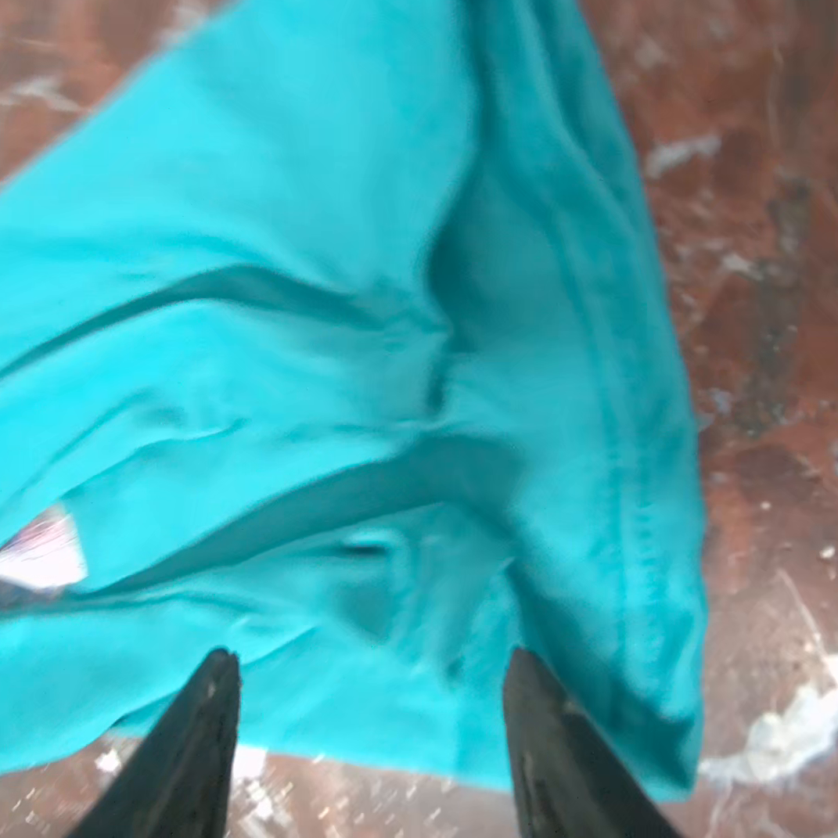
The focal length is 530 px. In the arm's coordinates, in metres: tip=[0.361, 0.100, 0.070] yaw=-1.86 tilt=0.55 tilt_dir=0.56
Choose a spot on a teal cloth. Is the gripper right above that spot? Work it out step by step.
Teal cloth: pixel (293, 327)
Spot straight below the gripper: (444, 545)
Error right in the picture ≈ -0.043 m
Error up in the picture ≈ 0.054 m
Picture right, in the arm's axes = (cos(yaw), sin(yaw)) = (cos(-1.86), sin(-1.86)) = (-0.285, -0.958)
Picture up, in the arm's axes = (-sin(yaw), cos(yaw)) = (0.958, -0.285)
Move = error right × picture right + error up × picture up = -0.043 × (-0.285, -0.958) + 0.054 × (0.958, -0.285) = (0.064, 0.026) m
Target = tip + move = (0.361, 0.100) + (0.064, 0.026) = (0.425, 0.126) m
Distance to move = √(0.064² + 0.026²) = 0.069 m
Lined up (within 0.02 m)? 0.069 ≥ 0.02, so no
